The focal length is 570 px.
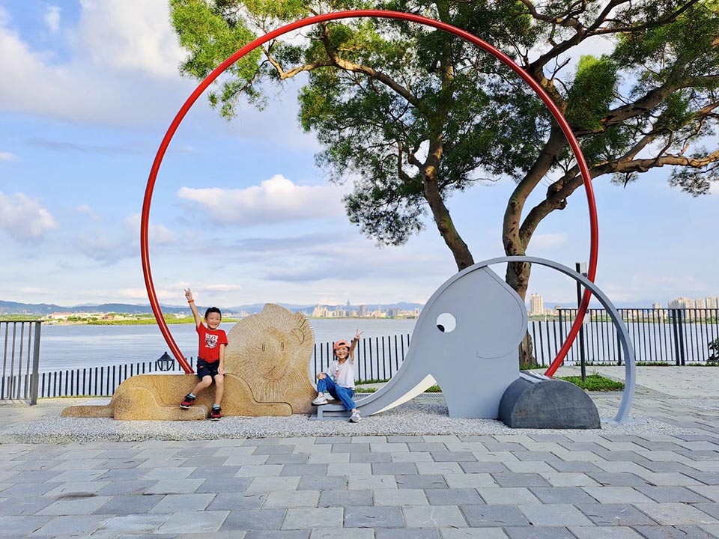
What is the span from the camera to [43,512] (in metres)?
3.47

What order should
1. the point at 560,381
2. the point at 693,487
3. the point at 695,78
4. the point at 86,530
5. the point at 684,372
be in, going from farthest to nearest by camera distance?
the point at 684,372, the point at 695,78, the point at 560,381, the point at 693,487, the point at 86,530

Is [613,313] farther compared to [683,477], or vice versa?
[613,313]

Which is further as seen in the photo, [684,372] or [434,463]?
[684,372]

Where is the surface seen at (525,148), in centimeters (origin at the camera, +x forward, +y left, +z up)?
(1209, -353, 258)

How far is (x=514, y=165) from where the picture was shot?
12.6 meters

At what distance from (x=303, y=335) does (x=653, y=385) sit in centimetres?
687

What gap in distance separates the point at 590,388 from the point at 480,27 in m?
6.70

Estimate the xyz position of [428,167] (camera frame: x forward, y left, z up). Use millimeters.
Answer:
(11469, -1384, 2065)

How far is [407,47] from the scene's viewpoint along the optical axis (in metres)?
11.6

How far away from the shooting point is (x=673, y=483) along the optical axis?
3.94 m

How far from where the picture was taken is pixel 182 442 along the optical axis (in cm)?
547

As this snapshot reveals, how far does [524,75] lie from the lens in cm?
730

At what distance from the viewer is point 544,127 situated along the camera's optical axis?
467 inches

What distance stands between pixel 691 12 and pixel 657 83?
1701mm

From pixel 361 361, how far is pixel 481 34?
25.2 feet

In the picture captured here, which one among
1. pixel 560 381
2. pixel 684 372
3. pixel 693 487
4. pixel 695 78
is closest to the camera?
pixel 693 487

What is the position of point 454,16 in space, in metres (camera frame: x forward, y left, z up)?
(10.75, -1.81, 4.80)

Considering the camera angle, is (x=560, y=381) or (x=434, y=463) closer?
(x=434, y=463)

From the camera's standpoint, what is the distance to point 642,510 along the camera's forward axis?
11.1ft

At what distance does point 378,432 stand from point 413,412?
3.89 ft

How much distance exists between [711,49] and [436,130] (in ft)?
16.1

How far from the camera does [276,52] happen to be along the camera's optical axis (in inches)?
460
